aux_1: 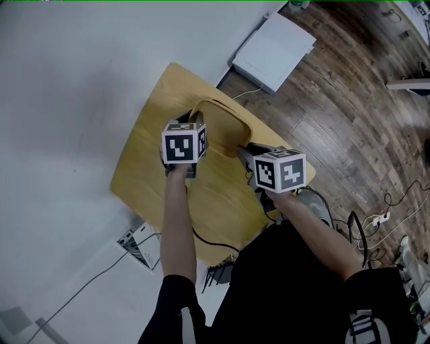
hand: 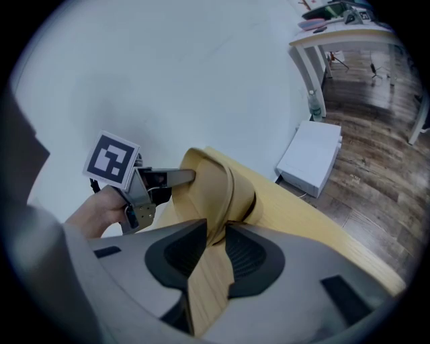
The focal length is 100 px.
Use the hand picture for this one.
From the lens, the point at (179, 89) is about 28.9 centimeters away.
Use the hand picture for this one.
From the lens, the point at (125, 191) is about 11.0 centimeters away.
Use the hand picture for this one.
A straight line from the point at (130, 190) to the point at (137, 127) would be 28.7 centimeters long.
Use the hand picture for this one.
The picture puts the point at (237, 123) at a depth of 42.6 centimeters.
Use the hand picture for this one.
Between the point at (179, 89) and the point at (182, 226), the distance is 40.9 centimeters.
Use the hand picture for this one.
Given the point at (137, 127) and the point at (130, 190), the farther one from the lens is the point at (137, 127).
